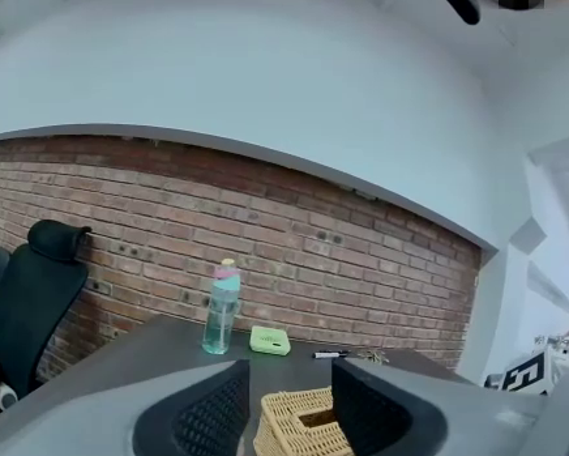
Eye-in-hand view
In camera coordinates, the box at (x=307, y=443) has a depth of 140 mm.
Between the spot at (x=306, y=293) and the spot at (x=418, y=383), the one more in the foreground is the spot at (x=418, y=383).
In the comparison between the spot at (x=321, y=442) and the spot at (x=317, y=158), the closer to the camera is the spot at (x=321, y=442).
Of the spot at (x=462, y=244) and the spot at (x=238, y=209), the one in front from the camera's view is the spot at (x=238, y=209).
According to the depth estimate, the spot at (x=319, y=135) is 734 mm from the camera.
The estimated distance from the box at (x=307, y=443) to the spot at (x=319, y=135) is 849 mm.
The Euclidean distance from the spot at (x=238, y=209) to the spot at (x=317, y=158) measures 359 mm.
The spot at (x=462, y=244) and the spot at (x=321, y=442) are 1323 mm apart.
